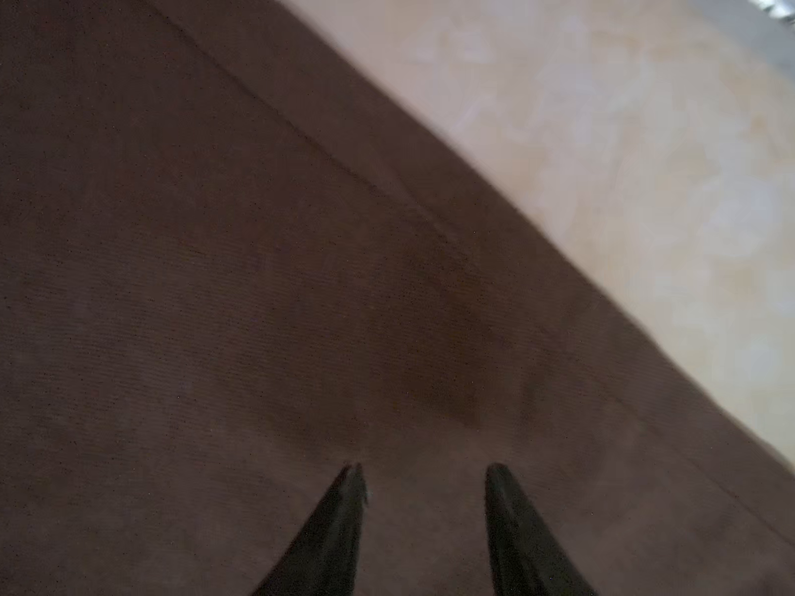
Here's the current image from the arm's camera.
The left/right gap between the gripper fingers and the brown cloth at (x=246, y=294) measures 2.2 in to the left.
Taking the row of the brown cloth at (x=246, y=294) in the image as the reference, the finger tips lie below it.
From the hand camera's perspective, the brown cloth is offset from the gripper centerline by 1.6 in up.
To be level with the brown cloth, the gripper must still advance 1.3 in.
